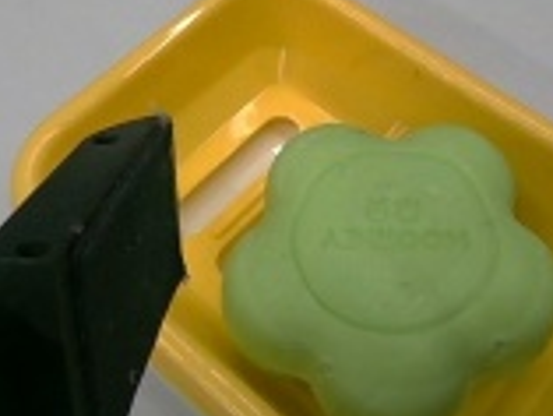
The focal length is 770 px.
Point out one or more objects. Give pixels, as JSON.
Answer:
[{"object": "yellow tray", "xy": [132, 118]}]

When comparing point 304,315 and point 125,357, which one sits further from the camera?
point 304,315

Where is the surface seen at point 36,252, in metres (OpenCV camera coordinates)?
(-0.022, 0.004, 0.073)

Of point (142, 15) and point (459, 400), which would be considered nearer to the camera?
point (459, 400)

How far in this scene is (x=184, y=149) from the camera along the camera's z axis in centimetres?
19.7

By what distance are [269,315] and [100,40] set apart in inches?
4.99

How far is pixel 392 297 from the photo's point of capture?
0.444 feet

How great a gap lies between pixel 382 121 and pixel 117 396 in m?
0.127

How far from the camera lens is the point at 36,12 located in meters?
0.241

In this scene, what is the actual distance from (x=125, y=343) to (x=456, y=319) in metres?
0.071

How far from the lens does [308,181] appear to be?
150 mm

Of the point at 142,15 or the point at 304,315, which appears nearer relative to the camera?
the point at 304,315

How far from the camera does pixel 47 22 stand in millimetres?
239

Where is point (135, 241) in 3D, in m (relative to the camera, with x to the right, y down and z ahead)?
(-0.015, 0.003, 0.084)

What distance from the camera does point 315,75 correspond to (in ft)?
0.652

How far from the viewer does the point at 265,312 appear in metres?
0.141

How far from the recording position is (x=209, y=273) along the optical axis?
0.599 feet

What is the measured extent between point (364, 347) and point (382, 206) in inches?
1.08
